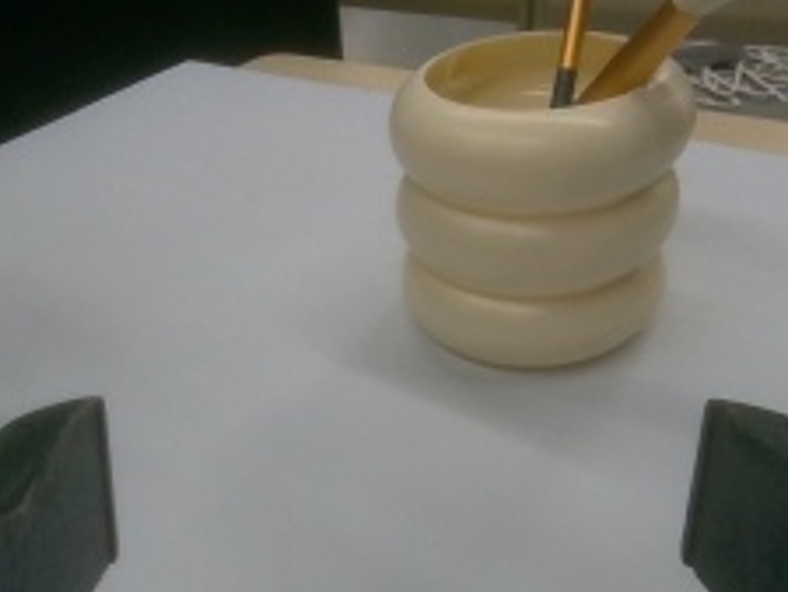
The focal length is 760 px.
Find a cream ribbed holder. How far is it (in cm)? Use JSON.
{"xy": [537, 201], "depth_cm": 24.3}
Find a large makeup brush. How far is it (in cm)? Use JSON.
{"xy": [646, 50], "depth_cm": 23.1}
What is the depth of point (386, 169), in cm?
44.2
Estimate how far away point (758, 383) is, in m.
0.27
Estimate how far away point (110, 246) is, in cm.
41.2
